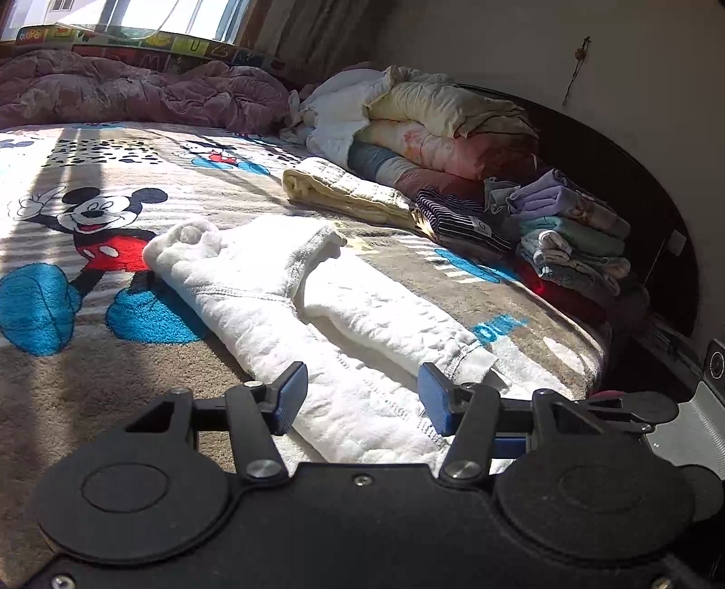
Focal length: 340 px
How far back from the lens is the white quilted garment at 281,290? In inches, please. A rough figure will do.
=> 9 inches
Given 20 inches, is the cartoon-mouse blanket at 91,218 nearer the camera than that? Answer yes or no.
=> yes
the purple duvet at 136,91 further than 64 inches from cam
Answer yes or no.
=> no
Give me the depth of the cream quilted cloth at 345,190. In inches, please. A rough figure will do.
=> 23 inches
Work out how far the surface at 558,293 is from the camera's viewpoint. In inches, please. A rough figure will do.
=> 22 inches
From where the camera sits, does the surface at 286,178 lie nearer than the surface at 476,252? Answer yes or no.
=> yes
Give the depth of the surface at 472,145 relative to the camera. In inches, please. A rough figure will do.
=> 32 inches
